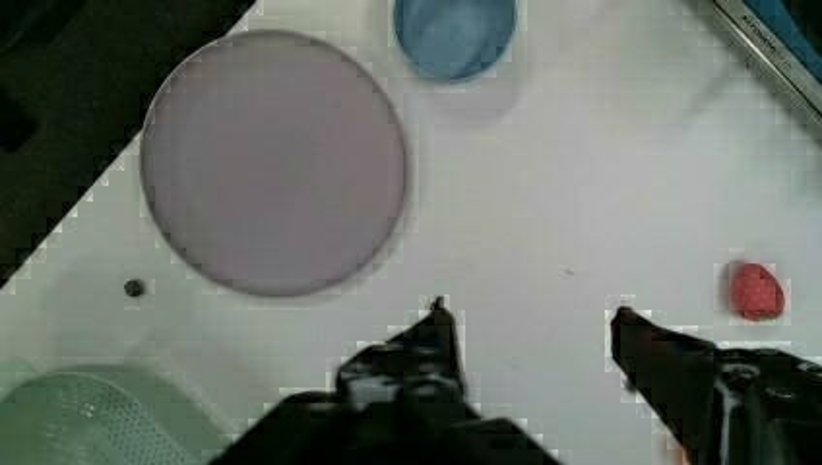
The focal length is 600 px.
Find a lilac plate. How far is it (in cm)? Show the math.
Location: (270, 161)
Edge pixels: (140, 162), (408, 162)
Span in pixels = 408 - 140 = 268 px
Physical span ≈ 22.5 cm
Distance = focal length * physical span / span in pixels = 600 * 22.5 / 268 = 50.4 cm
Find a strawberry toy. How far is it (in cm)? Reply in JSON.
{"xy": [757, 291], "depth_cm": 53.7}
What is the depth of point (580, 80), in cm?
55.4
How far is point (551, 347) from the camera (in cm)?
54.3
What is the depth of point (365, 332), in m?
0.545
